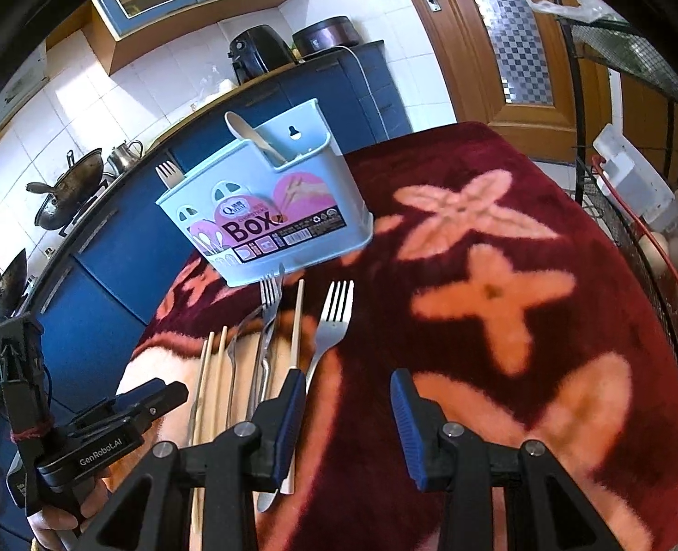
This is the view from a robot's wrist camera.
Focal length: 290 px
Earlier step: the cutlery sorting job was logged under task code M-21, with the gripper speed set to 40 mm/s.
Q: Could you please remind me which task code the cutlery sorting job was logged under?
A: The cutlery sorting job was logged under task code M-21.
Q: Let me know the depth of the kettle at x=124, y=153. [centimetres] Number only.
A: 79.8
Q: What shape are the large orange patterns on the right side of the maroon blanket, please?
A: They are shaped like flowers with rounded petals.
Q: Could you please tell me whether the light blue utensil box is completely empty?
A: No, it holds some utensils.
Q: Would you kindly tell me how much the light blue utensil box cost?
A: Sorry, the photo can't show that.
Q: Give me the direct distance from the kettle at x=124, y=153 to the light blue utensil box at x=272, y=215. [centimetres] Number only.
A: 104.9
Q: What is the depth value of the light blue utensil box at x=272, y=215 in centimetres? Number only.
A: 24.9
